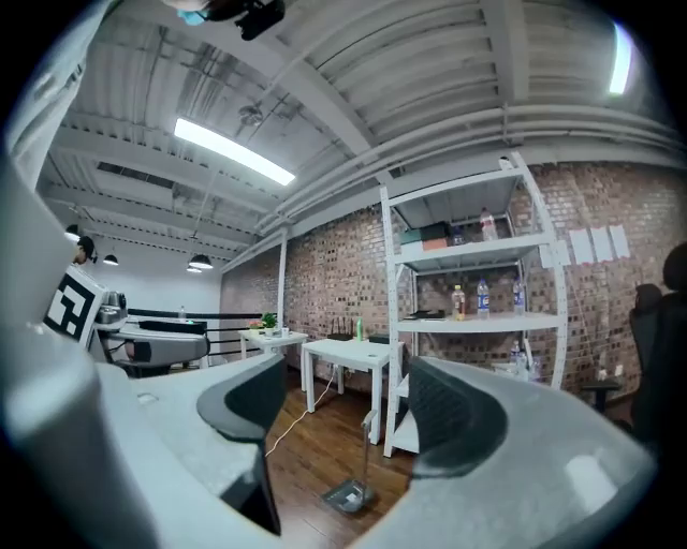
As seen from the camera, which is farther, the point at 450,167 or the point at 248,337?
the point at 248,337

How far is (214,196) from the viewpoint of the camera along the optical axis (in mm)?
2104

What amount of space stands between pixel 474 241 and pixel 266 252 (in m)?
3.473

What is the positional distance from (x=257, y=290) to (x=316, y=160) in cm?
282.2

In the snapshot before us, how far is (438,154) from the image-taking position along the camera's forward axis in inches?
54.64

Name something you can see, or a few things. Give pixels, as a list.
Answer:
- dustpan (350, 496)

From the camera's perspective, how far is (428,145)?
1123 mm

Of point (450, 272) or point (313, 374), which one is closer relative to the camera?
point (450, 272)

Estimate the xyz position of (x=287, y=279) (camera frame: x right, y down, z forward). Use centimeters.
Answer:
(-98.0, 7.6, 265.8)

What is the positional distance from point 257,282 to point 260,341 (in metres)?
2.252

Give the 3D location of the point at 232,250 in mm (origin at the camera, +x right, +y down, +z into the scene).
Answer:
(-3685, -803, 4668)

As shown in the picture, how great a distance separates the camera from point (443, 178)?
1355mm

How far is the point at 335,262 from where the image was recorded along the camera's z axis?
2.062 meters

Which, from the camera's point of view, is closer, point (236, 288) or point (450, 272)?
point (450, 272)

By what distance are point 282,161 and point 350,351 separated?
2248 millimetres

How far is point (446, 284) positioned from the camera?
4.157 feet

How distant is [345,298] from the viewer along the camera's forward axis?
1894 millimetres

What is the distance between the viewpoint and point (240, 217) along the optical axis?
2.647 m
